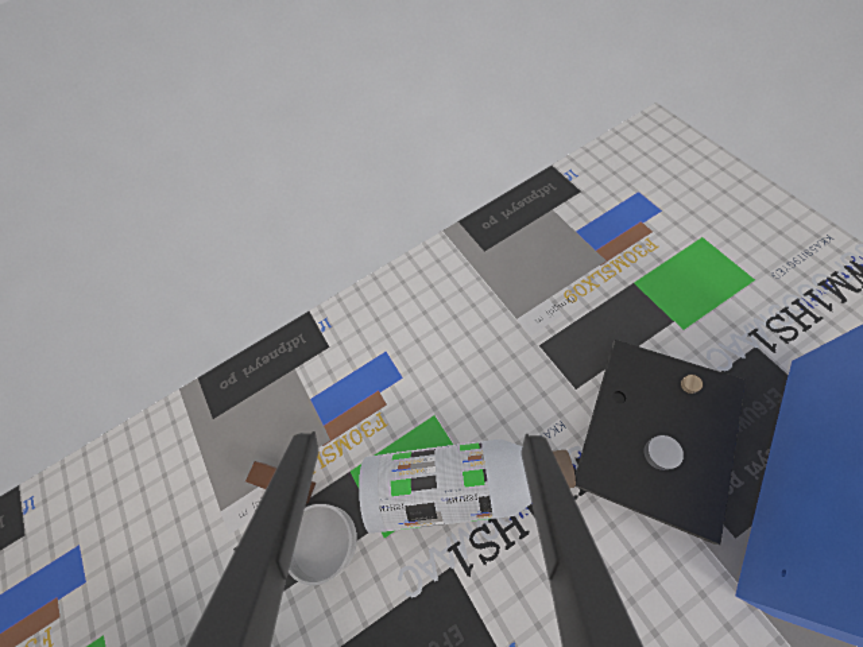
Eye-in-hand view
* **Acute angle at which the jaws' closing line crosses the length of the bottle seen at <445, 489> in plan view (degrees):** 7°
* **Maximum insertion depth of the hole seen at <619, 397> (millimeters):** 5 mm
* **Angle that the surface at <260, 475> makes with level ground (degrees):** 0°
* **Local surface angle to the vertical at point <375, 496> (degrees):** 80°
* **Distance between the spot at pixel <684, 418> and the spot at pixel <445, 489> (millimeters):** 218 mm
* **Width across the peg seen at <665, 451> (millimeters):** 26 mm
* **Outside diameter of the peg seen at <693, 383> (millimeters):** 15 mm
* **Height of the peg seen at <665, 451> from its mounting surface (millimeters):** 12 mm
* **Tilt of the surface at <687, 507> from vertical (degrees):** 90°
